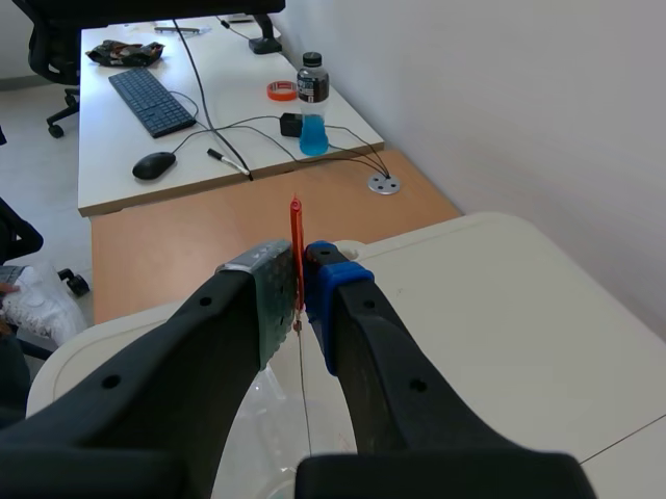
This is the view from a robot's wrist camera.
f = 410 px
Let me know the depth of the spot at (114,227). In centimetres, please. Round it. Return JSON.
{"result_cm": 79}

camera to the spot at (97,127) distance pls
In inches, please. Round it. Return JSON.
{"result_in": 41}

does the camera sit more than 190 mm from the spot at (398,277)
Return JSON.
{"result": true}

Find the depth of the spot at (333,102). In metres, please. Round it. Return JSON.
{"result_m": 1.15}

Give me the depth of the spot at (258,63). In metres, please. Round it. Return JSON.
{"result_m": 1.32}

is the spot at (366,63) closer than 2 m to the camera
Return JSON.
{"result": true}

